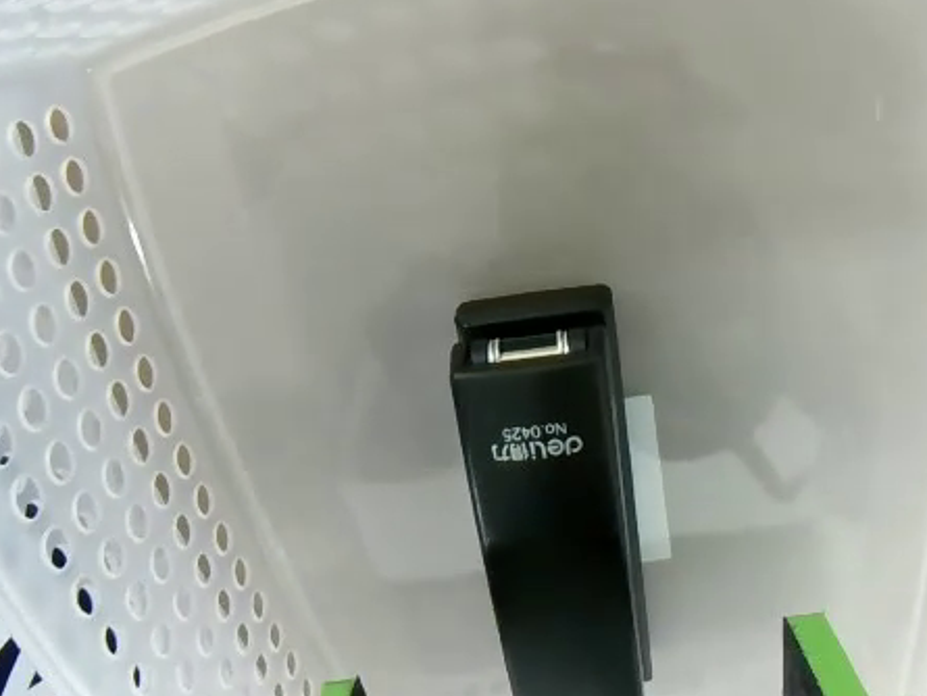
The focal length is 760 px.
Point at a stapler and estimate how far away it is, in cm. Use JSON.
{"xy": [559, 559], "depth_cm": 14.0}
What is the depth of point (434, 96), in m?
0.134
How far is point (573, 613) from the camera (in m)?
0.145
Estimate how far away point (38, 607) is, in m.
0.118
